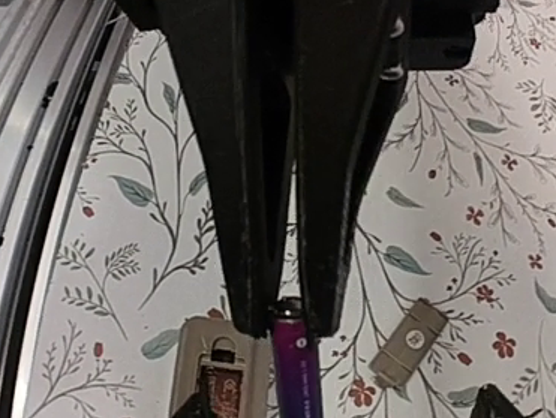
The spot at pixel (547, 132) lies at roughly 38 centimeters from the camera.
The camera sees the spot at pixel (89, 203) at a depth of 31 centimeters.
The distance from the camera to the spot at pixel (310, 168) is 9 centimeters.
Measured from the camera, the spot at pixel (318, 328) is 10 centimeters away.
